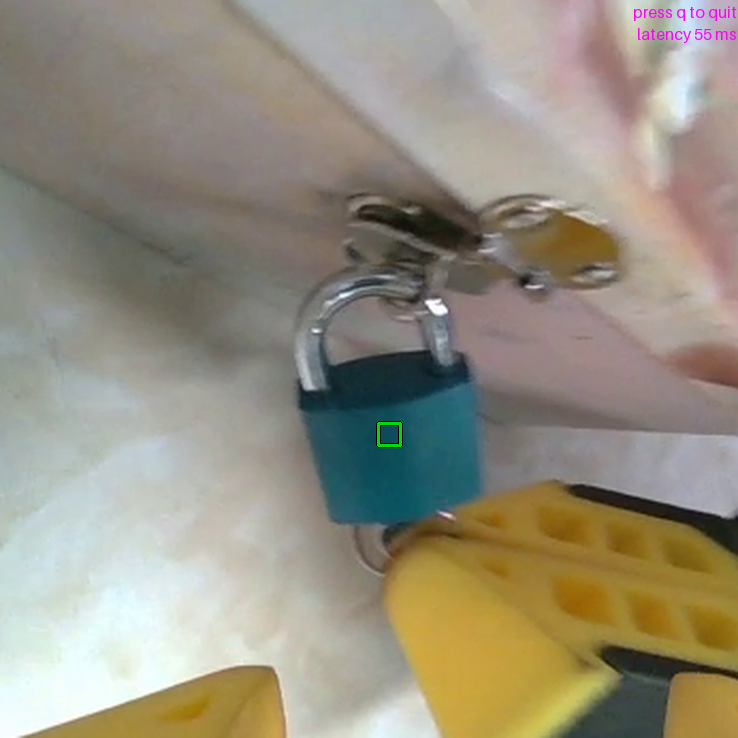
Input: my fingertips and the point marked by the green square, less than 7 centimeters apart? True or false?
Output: true
